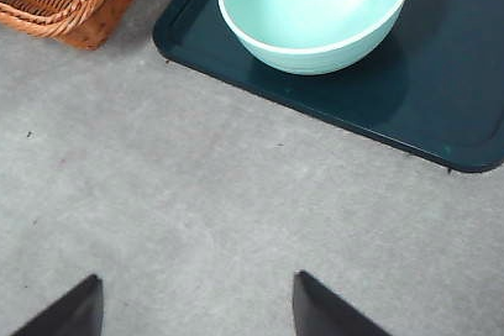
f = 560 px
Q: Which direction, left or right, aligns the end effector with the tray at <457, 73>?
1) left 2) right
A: 2
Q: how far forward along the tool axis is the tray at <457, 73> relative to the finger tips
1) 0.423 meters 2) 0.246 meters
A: 2
